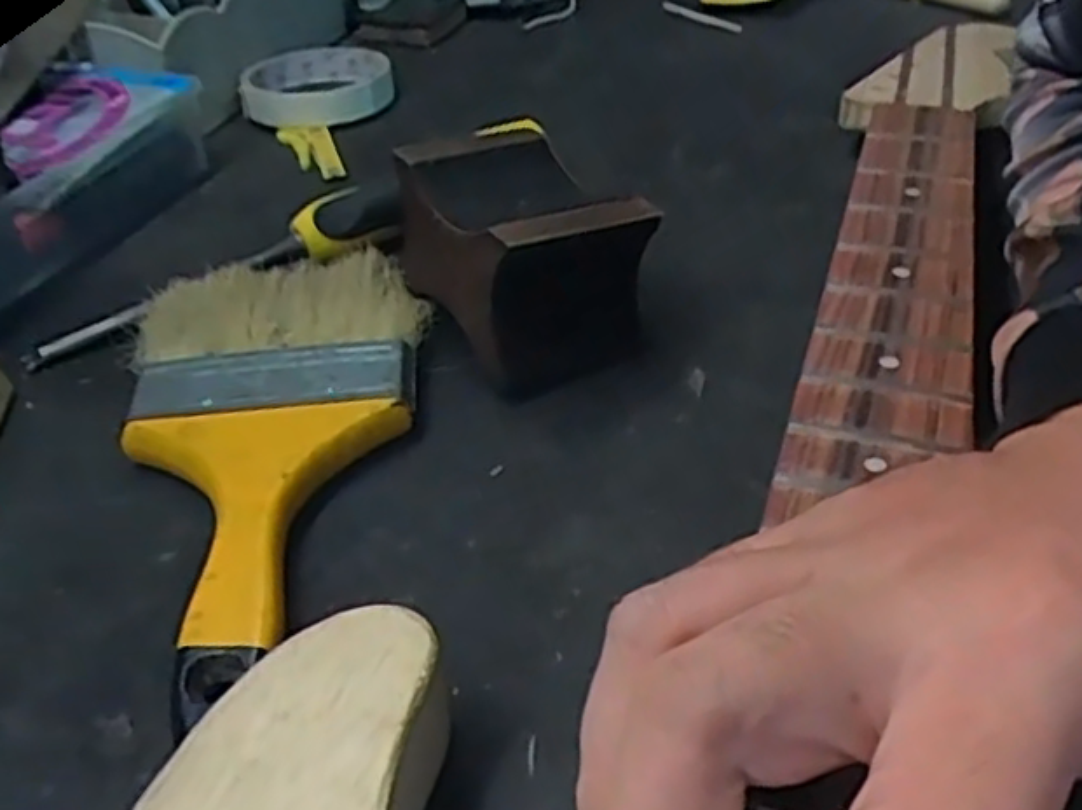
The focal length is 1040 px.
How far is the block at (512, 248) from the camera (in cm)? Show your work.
Edges: (402, 218), (662, 218)
Actual span parallel to the image plane ~ 9.9 cm
Span in pixels = 662 - 402 = 260 px
Depth = focal length * actual span / span in pixels = 1040 * 9.9 / 260 = 39.6 cm
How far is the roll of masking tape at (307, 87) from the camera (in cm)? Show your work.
Edges: (238, 89), (395, 84)
Actual span parallel to the image plane ~ 9.1 cm
Span in pixels = sqrt((395 - 238)**2 + (89 - 84)**2) = 157 px
Depth = focal length * actual span / span in pixels = 1040 * 9.1 / 157 = 60.3 cm
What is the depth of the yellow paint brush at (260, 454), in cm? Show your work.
Edges: (266, 273), (179, 740)
Actual span parallel to the image plane ~ 15.8 cm
Span in pixels = sqrt((266 - 179)**2 + (740 - 273)**2) = 475 px
Depth = focal length * actual span / span in pixels = 1040 * 15.8 / 475 = 34.6 cm
